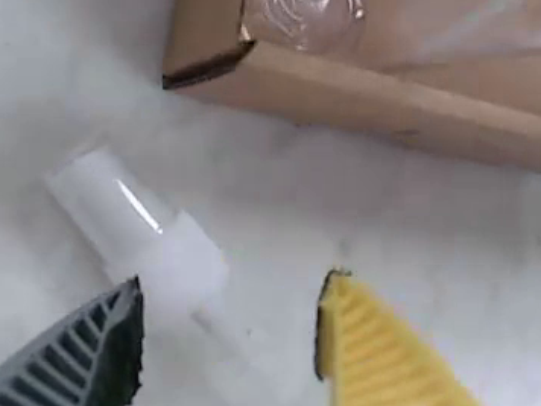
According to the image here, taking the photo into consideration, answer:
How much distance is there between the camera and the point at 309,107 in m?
0.149

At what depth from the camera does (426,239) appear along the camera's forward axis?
0.192 meters

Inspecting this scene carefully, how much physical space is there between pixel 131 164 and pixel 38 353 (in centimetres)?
6.6

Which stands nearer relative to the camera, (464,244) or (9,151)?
(9,151)

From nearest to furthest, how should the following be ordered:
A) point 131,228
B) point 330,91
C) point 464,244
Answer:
1. point 330,91
2. point 131,228
3. point 464,244

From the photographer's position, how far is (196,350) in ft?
0.547

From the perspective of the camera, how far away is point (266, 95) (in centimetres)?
14.1

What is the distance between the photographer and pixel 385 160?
185mm

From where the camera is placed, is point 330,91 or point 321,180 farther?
point 321,180

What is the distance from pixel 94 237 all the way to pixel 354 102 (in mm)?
66

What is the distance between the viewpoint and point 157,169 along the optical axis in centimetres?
15.9

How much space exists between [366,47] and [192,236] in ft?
0.223

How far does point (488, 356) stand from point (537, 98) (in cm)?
7.5

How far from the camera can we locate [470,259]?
199 millimetres

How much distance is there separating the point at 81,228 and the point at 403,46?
98mm

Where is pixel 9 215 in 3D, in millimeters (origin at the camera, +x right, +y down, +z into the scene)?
(-57, 3, 146)

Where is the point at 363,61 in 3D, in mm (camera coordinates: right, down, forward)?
(24, -37, 182)

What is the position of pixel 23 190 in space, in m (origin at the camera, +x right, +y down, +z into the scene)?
(-0.055, -0.003, 0.147)

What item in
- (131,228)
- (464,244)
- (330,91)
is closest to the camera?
(330,91)

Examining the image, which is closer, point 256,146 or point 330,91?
point 330,91

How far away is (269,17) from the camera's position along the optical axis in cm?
16.7

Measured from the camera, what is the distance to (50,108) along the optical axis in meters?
0.148
